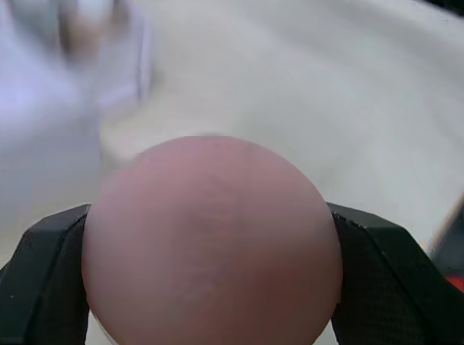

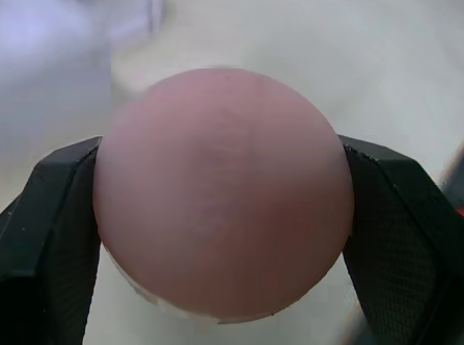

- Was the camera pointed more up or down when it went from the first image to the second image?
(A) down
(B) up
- A
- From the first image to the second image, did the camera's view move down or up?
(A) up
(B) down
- B
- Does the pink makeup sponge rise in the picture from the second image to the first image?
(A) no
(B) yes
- A
